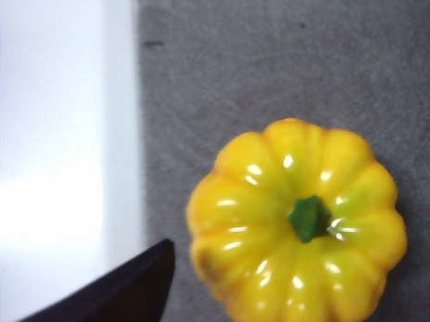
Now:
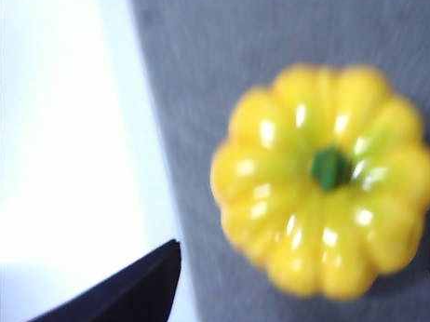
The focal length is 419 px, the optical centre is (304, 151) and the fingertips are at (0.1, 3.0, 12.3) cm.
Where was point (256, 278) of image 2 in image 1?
[214, 309]
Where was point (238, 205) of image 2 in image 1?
[212, 237]
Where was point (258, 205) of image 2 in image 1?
[232, 240]
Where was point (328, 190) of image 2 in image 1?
[303, 238]
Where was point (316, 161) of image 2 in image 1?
[296, 209]
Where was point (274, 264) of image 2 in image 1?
[237, 301]
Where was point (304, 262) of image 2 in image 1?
[268, 304]
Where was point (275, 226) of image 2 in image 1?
[245, 264]
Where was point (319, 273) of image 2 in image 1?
[281, 316]
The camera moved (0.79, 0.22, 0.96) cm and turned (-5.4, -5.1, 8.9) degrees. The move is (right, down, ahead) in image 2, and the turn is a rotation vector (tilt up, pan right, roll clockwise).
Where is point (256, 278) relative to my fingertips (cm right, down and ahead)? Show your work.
Same point in image 1: (214, 309)
Lens distortion: small
Corrected for the turn = (214, 309) rotated by (5.4, 5.1, -8.9) degrees = (276, 272)
Parallax in x = 276 - 256 = 20 px
Pixels from centre = 276 - 304 = -28 px
Depth = (focal length · move right - pixels from centre · move ahead) / parallax = (419 · 0.79 - (-28) · 0.96) / 20 = (331.01 - (-26.88)) / 20 = 357.89 / 20 = 17.9 cm
Right of the camera = (x - centre x) · depth / focal length = (256 - 304) · 17.9 / 419 = -2.1 cm
Down from the camera = (y - centre y) · depth / focal length = (278 - 151) · 17.9 / 419 = 5.4 cm
Offset = (right, down, depth) - fingertips = (-2.1, 5.4, 17.9) - (0.1, 3.0, 12.3) = (-2.2, 2.4, 5.6) cm
Is that point where the fingertips would close? no
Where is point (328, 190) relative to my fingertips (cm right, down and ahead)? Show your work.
Same point in image 1: (303, 238)
Lens distortion: small
Corrected for the turn = (303, 238) rotated by (5.4, 5.1, -8.9) degrees = (350, 194)
Parallax in x = 350 - 328 = 22 px
Pixels from centre = 350 - 304 = 46 px
Depth = (focal length · move right - pixels from centre · move ahead) / parallax = (419 · 0.79 - 46 · 0.96) / 22 = (331.01 - 44.16) / 22 = 286.85 / 22 = 13.0 cm
Right of the camera = (x - centre x) · depth / focal length = (328 - 304) · 13.0 / 419 = 0.7 cm
Down from the camera = (y - centre y) · depth / focal length = (190 - 151) · 13.0 / 419 = 1.2 cm
Offset = (right, down, depth) - fingertips = (0.7, 1.2, 13.0) - (0.1, 3.0, 12.3) = (0.6, -1.8, 0.7) cm
Is that point where the fingertips would close? maybe
